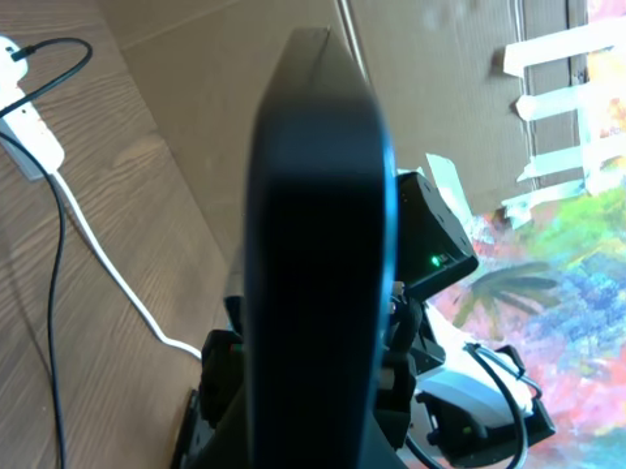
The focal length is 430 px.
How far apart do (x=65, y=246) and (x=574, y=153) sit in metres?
1.00

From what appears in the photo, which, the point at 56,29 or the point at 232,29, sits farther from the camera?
the point at 232,29

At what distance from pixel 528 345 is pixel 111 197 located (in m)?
1.15

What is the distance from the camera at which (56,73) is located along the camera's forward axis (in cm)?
58.5

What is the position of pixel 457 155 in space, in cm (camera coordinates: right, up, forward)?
(31.4, 17.3, 94.7)

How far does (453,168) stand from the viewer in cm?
96.2

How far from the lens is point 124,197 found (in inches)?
26.21

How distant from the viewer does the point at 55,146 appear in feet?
1.64

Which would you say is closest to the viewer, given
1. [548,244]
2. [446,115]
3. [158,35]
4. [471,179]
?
[158,35]

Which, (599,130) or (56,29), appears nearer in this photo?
(56,29)

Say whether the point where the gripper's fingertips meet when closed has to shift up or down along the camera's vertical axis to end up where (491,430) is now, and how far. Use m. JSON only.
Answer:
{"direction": "down", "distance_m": 0.167}

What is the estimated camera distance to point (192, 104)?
864 millimetres

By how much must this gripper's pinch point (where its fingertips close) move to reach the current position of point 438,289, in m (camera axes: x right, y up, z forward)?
(0.087, -0.001, 0.180)

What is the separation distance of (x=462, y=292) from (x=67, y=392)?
0.94m

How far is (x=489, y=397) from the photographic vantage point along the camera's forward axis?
41.6cm

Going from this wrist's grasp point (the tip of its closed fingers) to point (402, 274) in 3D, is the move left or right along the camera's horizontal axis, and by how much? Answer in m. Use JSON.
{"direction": "right", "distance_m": 0.058}

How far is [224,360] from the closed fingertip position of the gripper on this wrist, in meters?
0.11

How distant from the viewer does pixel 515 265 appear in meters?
1.09

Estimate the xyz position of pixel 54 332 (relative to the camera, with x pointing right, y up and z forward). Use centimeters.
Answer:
(-28.5, -10.9, 44.7)

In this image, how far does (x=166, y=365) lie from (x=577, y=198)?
957 millimetres

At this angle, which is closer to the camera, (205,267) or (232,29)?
(232,29)

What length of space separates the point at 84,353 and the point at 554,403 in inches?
53.73

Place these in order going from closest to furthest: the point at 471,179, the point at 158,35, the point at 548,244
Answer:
the point at 158,35 → the point at 471,179 → the point at 548,244

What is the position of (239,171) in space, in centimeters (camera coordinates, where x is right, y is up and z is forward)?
(-16.5, 14.1, 93.6)

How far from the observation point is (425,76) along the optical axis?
0.87m

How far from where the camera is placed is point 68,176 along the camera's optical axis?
0.55m

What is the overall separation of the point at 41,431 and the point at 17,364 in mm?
71
